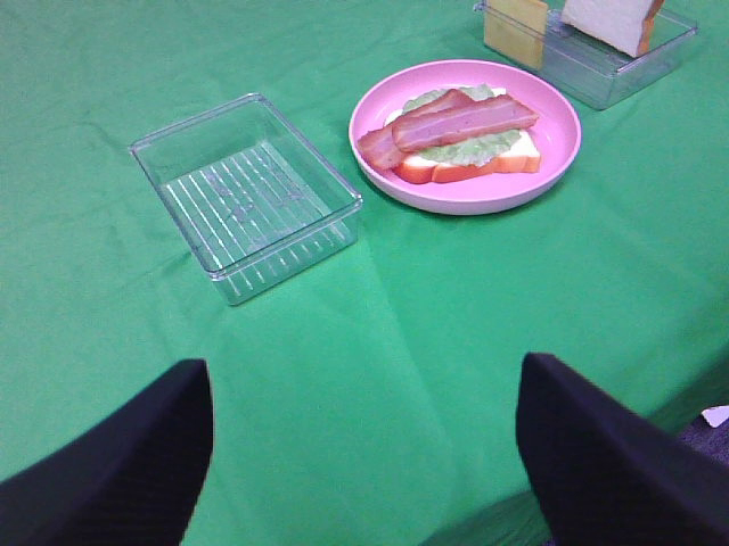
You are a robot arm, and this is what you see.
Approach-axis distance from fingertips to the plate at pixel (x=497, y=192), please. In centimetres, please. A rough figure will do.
roughly 38 cm
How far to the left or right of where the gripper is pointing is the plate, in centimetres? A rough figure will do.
right: 13 cm
